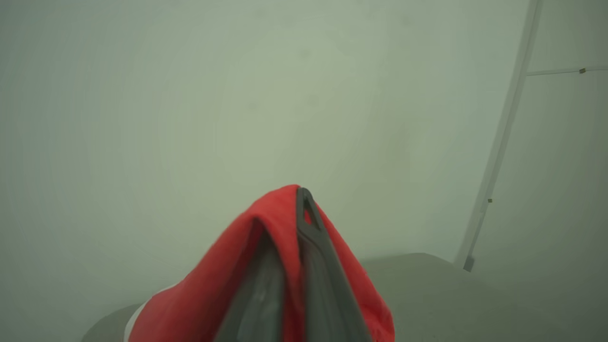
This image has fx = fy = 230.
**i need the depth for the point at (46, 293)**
Roughly 0.427 meters from the viewpoint.

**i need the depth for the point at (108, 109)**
Roughly 0.398 meters from the viewpoint.

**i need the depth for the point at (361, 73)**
Roughly 0.613 meters from the viewpoint.

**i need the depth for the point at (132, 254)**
Roughly 0.483 meters from the viewpoint.

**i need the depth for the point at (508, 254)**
Roughly 0.913 meters from the viewpoint.

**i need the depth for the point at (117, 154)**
Roughly 0.423 meters from the viewpoint.

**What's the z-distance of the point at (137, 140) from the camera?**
About 0.432 meters from the camera.

